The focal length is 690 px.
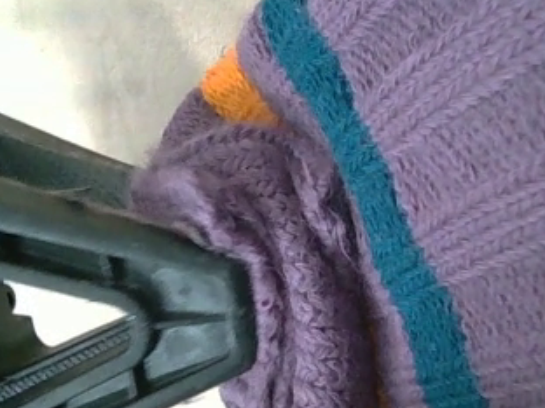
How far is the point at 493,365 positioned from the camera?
0.068 m

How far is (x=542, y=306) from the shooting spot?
0.200 ft

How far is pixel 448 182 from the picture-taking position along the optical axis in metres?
0.066

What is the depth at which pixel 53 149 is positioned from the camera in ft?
0.375

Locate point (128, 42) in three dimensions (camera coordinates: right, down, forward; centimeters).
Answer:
(-3.0, -3.4, 15.2)

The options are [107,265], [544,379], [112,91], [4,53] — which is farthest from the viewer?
[4,53]

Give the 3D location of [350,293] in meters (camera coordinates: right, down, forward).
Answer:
(0.009, 0.011, 0.079)

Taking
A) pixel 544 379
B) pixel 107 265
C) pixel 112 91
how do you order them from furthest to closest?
pixel 112 91
pixel 107 265
pixel 544 379

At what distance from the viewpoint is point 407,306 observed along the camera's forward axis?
7.4cm

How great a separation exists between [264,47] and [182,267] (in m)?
0.028

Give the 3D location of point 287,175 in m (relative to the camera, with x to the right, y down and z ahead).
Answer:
(0.002, -0.003, 0.082)

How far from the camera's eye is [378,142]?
0.241 ft

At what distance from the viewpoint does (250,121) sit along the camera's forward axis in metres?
0.091

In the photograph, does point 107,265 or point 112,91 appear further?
point 112,91

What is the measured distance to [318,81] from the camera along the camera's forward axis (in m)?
0.080

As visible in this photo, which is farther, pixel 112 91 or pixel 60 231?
pixel 112 91

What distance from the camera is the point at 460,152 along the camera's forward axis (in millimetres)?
64

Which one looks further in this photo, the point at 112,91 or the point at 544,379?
the point at 112,91

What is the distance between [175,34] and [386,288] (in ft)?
0.245

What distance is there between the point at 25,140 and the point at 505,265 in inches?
3.25
